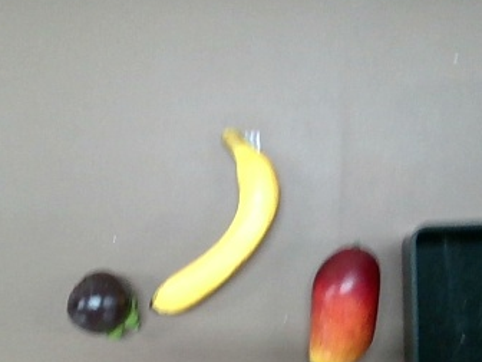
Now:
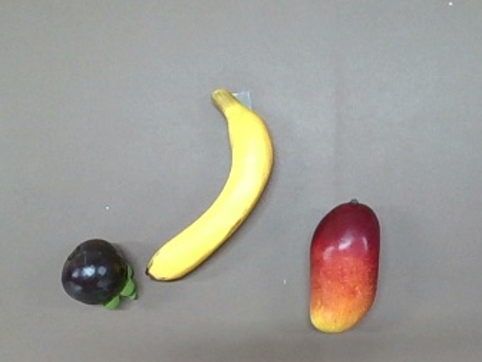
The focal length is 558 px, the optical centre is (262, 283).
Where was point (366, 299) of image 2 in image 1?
[364, 340]
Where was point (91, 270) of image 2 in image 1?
[96, 302]
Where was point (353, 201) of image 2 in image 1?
[355, 245]
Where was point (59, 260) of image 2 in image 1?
[64, 288]
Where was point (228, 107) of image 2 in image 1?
[238, 147]
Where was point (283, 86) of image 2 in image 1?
[291, 129]
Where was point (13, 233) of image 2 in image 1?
[21, 260]
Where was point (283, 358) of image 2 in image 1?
out of view
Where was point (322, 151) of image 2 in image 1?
[326, 193]
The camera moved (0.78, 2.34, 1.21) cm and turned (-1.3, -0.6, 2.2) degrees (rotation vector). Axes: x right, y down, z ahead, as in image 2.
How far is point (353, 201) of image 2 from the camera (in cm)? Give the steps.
Match in image 1: (355, 245)
Lens distortion: small
Without the rotation = (355, 245) rotated by (1.3, 0.6, -2.2) degrees = (359, 229)
Disparity in y = 229 - 201 = 28 px
Pixels from centre = 229 - 283 = -54 px
Depth = (focal length × move down - pixels from centre × move ahead) / disparity = (558 × 2.34 - (-54) × 1.21) / 28 = (1305.72 - (-65.34)) / 28 = 1371.06 / 28 = 49.0 cm
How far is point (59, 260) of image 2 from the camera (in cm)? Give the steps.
Match in image 1: (64, 288)
Lens distortion: small
Without the rotation = (64, 288) rotated by (1.3, 0.6, -2.2) degrees = (71, 283)
Disparity in y = 283 - 260 = 23 px
Pixels from centre = 283 - 283 = 0 px
Depth = (focal length × move down - pixels from centre × move ahead) / disparity = (558 × 2.34 - 0 × 1.21) / 23 = (1305.72 - 0) / 23 = 1305.72 / 23 = 56.8 cm
